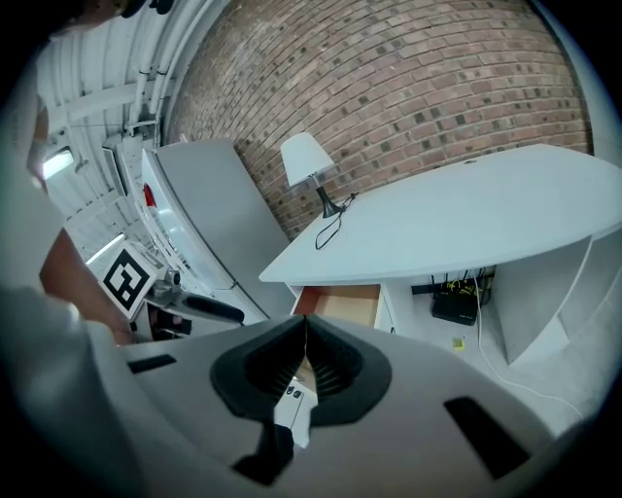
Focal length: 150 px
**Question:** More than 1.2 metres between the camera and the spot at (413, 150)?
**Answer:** nope

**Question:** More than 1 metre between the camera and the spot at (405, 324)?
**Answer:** nope

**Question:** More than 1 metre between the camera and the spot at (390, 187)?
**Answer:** nope

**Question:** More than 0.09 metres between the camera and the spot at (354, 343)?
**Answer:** nope

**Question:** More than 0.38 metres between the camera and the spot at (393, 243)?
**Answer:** nope

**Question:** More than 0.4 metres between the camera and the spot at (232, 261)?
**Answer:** yep

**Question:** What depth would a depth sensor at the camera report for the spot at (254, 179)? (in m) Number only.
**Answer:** 1.008

